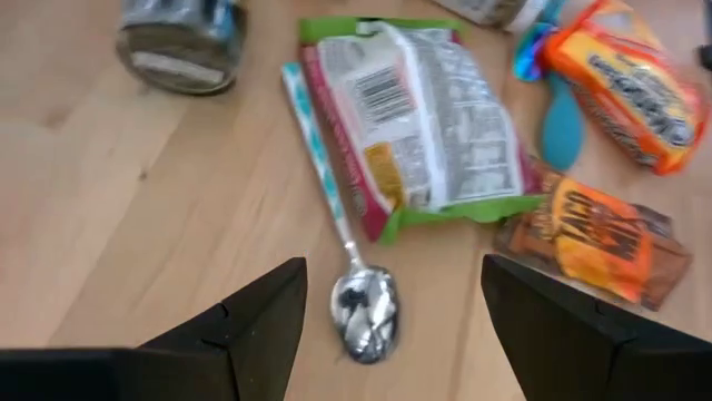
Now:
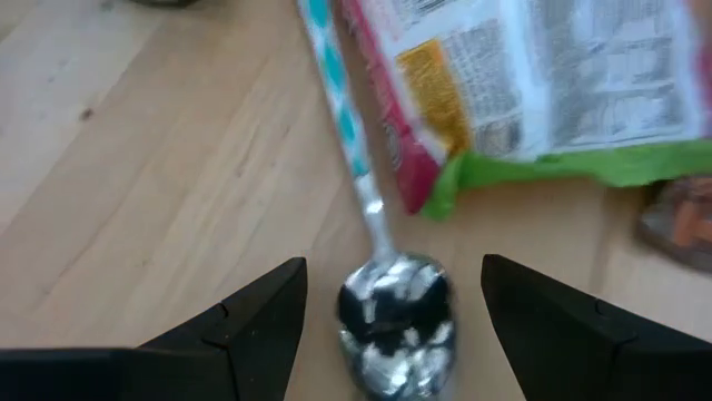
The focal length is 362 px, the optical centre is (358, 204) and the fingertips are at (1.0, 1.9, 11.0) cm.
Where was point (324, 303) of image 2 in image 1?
[320, 299]
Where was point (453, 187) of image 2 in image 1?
[396, 227]
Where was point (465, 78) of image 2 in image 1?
[402, 165]
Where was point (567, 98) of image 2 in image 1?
[455, 175]
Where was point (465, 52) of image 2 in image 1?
[402, 150]
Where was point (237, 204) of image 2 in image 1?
[258, 237]
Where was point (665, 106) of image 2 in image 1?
[504, 177]
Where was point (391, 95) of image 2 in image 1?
[359, 172]
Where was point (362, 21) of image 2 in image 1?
[338, 121]
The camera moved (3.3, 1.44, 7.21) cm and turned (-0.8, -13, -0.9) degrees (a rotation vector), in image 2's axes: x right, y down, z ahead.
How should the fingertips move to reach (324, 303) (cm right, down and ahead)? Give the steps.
Same point in image 1: (320, 299)
Lens distortion: small
Corrected for the turn = (320, 299) rotated by (0.8, 13, 0.9) degrees = (401, 294)
Parallax in x = 401 - 324 = 77 px
Pixels from centre = 401 - 358 = 43 px
Depth = (focal length * move right - pixels from centre * move ahead) / parallax = (362 * 3.3 - 43 * 7.21) / 77 = (1194.6 - 310.03) / 77 = 884.57 / 77 = 11.5 cm
Right of the camera = (x - centre x) * depth / focal length = (324 - 358) * 11.5 / 362 = -1.1 cm
Down from the camera = (y - centre y) * depth / focal length = (303 - 204) * 11.5 / 362 = 3.1 cm
Offset = (right, down, depth) - fingertips = (-1.1, 3.1, 11.5) - (1.0, 1.9, 11.0) = (-2.1, 1.2, 0.5) cm
If I closed now, would that point be between the fingertips? maybe
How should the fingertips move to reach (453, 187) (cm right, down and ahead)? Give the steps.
Same point in image 1: (396, 227)
Lens distortion: small
Corrected for the turn = (396, 227) rotated by (0.8, 13, 0.9) degrees = (482, 224)
Parallax in y = 224 - 187 = 37 px
Pixels from centre = 224 - 204 = 20 px
Depth = (focal length * move down - pixels from centre * move ahead) / parallax = (362 * 1.44 - 20 * 7.21) / 37 = (521.28 - 144.2) / 37 = 377.08 / 37 = 10.2 cm
Right of the camera = (x - centre x) * depth / focal length = (453 - 358) * 10.2 / 362 = 2.7 cm
Down from the camera = (y - centre y) * depth / focal length = (187 - 204) * 10.2 / 362 = -0.5 cm
Offset = (right, down, depth) - fingertips = (2.7, -0.5, 10.2) - (1.0, 1.9, 11.0) = (1.7, -2.4, -0.8) cm
If I closed now, would that point be between the fingertips? no
